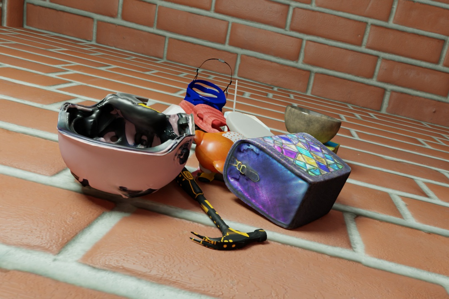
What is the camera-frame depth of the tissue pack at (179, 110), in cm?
116.9
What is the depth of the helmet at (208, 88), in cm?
137.8
